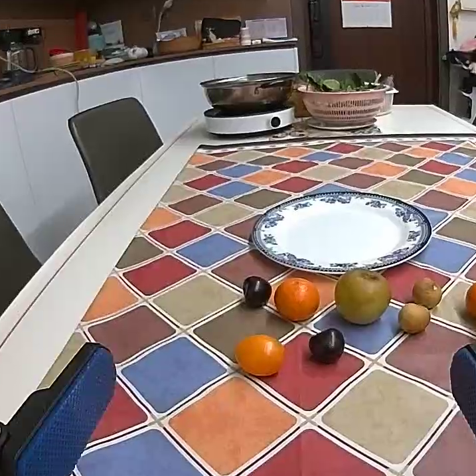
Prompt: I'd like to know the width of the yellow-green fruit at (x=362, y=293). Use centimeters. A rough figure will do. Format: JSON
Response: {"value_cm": 5}

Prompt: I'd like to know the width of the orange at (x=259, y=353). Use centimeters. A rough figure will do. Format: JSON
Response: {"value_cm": 4}

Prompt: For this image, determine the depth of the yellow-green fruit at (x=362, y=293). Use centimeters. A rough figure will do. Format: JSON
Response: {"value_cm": 33}

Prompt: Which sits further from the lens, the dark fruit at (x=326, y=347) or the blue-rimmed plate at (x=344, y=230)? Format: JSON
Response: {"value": "blue-rimmed plate"}

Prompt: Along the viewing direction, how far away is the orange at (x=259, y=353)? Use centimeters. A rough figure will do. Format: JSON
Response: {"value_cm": 29}

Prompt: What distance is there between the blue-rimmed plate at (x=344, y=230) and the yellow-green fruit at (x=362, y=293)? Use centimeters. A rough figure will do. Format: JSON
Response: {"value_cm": 19}

